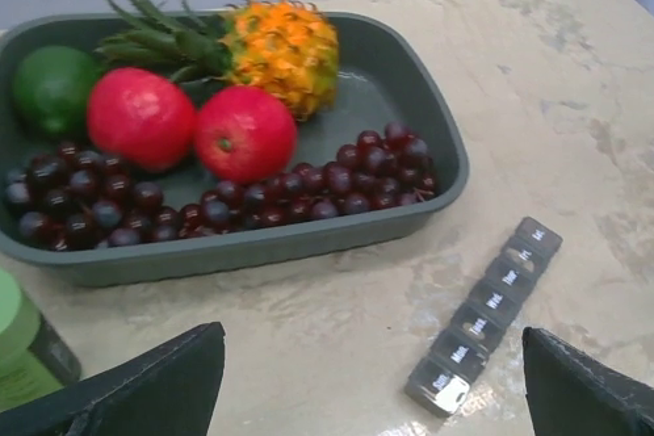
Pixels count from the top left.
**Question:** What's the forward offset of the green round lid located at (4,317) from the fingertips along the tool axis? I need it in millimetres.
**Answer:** I'd say 58 mm.

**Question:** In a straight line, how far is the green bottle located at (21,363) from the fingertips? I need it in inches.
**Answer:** 8.4 in away.

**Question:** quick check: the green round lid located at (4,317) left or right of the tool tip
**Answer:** left

